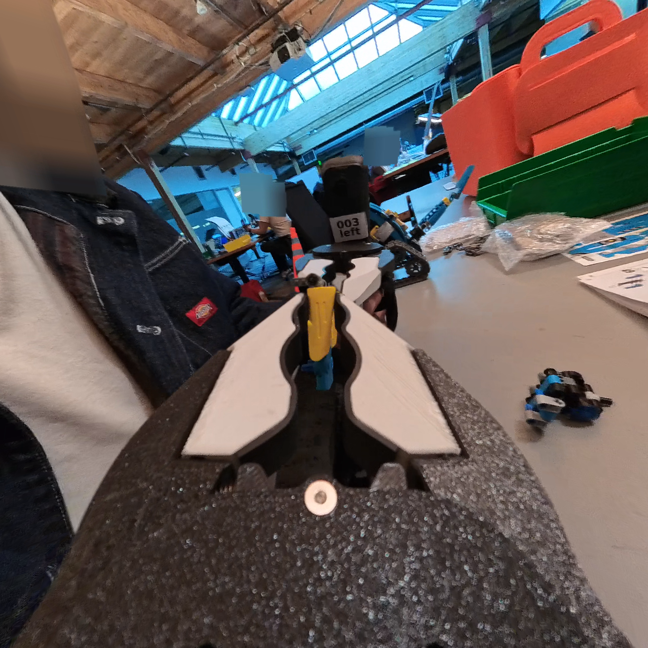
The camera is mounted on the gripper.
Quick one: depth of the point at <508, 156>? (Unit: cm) ~62.6 cm
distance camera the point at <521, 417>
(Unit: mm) ~219 mm
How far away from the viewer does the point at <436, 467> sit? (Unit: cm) ~6.0 cm
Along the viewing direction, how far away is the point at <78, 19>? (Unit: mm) ~2818 mm
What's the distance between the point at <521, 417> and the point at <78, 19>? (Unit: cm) ~495.2 cm
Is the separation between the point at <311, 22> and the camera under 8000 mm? Yes
